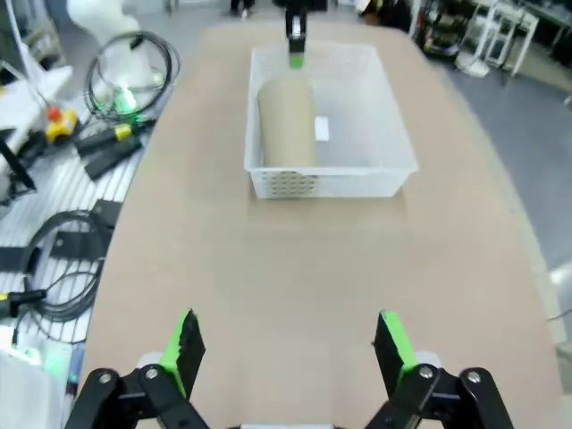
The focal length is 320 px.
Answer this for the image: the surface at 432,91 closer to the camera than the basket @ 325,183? No.
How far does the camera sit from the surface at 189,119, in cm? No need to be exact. I'd estimate 54 centimetres.
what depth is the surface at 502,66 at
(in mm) That's 2357 millimetres.
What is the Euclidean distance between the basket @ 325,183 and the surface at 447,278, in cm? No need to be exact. About 20 centimetres apart.
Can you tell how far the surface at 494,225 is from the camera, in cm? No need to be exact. 41 centimetres or so.
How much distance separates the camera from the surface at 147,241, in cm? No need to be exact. Looks like 40 centimetres.
